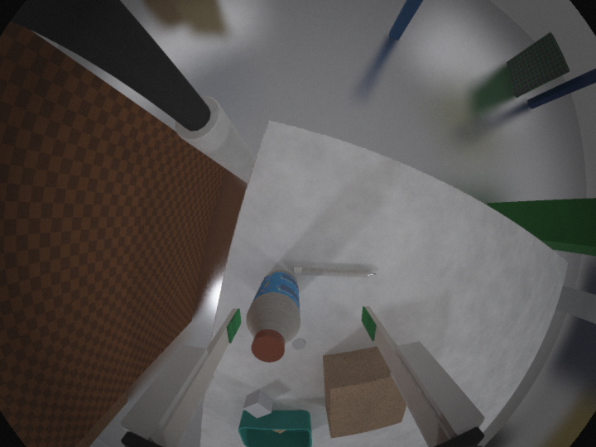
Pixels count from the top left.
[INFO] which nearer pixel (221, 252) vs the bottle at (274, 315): The bottle at (274, 315)
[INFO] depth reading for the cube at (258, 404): 31.8 centimetres
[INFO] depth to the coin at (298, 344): 35.4 centimetres
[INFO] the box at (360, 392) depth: 26.5 centimetres
